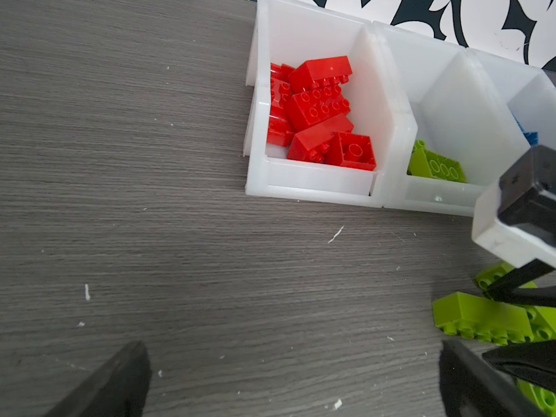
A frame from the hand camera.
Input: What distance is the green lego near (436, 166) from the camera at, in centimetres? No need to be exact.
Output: It's about 29cm away.
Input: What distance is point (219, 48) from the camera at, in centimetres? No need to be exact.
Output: It's about 35cm away.
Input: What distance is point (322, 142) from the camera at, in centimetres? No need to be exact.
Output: It's about 26cm away.
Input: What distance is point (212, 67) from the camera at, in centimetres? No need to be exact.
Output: It's about 33cm away.
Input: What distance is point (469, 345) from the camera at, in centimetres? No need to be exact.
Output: It's about 25cm away.
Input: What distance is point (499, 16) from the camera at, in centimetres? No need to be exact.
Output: It's about 50cm away.
